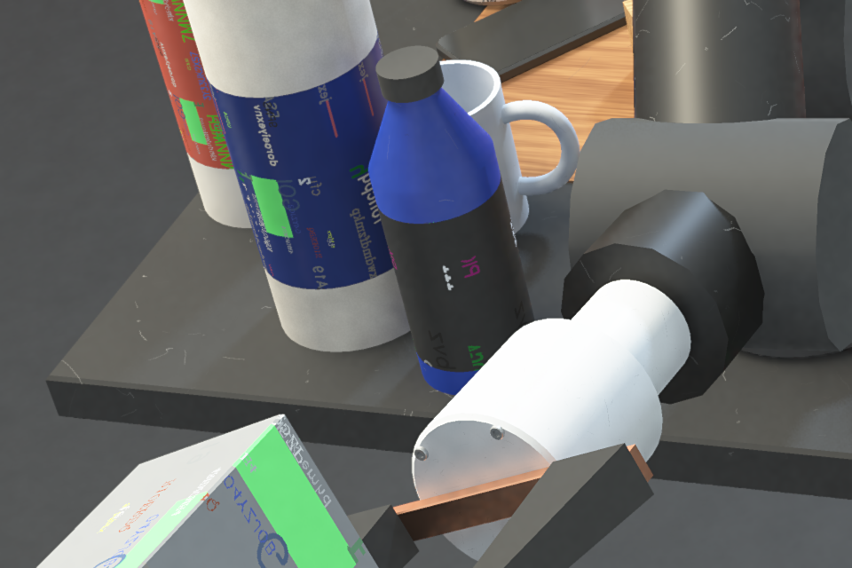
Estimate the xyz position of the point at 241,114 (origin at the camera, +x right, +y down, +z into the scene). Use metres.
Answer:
(-0.090, -0.083, 1.231)

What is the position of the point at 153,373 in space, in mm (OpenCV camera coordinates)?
(-143, 47, 1323)

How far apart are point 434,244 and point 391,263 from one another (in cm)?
8.8

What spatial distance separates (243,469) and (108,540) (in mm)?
42

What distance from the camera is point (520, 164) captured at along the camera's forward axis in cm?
141.3

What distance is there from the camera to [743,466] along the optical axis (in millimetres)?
1178

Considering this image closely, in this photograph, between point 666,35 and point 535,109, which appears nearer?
point 666,35

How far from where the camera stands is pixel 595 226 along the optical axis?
0.926m

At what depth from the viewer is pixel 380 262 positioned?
1277 millimetres

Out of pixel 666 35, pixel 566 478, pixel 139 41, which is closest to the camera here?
pixel 566 478

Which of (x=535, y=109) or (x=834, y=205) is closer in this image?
(x=834, y=205)

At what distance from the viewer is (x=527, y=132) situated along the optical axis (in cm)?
144.0

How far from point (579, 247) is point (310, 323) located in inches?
15.34

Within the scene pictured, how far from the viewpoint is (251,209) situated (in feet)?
4.189

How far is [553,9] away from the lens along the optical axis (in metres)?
1.537

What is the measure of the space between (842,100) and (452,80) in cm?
29.2

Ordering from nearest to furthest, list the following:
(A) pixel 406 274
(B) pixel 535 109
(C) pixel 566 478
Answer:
(C) pixel 566 478
(A) pixel 406 274
(B) pixel 535 109

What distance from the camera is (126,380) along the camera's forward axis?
4.341 feet

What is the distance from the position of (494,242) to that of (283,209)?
0.382 feet

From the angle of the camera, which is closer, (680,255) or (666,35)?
(680,255)

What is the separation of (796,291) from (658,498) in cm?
173.4

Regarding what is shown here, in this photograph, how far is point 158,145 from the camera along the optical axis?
3460 mm

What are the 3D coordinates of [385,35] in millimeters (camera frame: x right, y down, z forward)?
(-25, -155, 1576)
